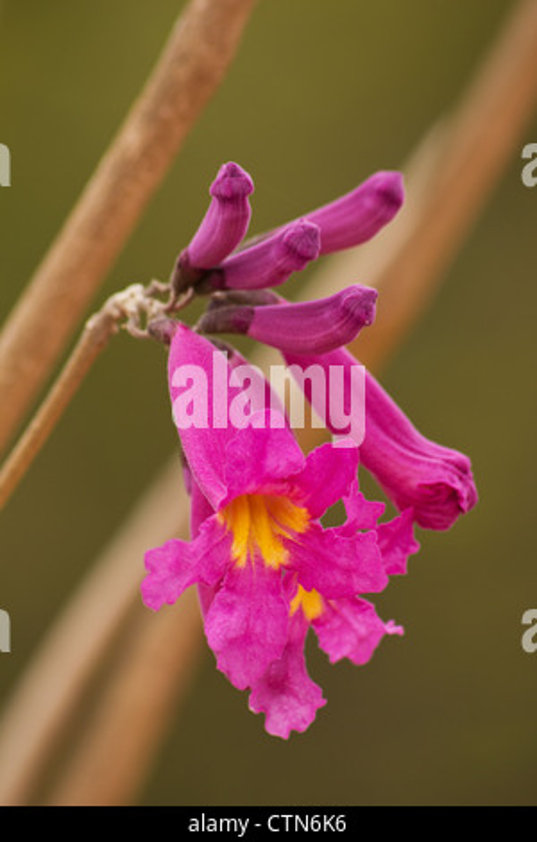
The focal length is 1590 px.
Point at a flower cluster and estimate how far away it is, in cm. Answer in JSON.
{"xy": [271, 470], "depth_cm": 24.6}
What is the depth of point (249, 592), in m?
0.244
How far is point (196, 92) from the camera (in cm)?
30.9
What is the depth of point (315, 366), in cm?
27.6
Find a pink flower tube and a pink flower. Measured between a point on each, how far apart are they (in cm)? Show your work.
Pink flower tube: at (401, 452), depth ≈ 27.6 cm
Pink flower: at (258, 531), depth ≈ 25.5 cm
Gap in the image plane ≈ 2.7 cm
Depth gap = 27.6 - 25.5 = 2.1 cm
Distance = √(gap in the image plane² + depth gap²) = √(2.7² + 2.1²) = 3.4 cm
